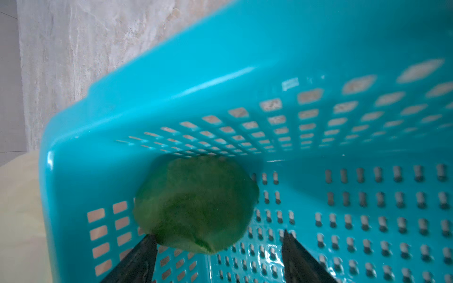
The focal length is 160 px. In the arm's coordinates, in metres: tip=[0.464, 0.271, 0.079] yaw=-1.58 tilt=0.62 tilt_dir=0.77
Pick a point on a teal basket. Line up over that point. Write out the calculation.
Teal basket: at (362, 170)
Going straight down, the gripper lands at: (234, 223)
Gap right in the image ≈ 0.080 m
Gap up in the image ≈ 0.036 m
Image right, in the arm's axes = (cos(yaw), sin(yaw)) = (cos(-1.58), sin(-1.58)) = (-0.009, -1.000)
Image up, in the arm's axes = (-sin(yaw), cos(yaw)) = (1.000, -0.009)
Move = gap right · image right + gap up · image up = 0.080 · (-0.009, -1.000) + 0.036 · (1.000, -0.009) = (0.035, -0.080) m
Goal = tip + move = (0.464, 0.271) + (0.035, -0.080) = (0.499, 0.191) m
Length of the move = √(0.035² + (-0.080)²) = 0.087 m
Lined up before moving (within 0.02 m)? 0.087 ≥ 0.02, so no
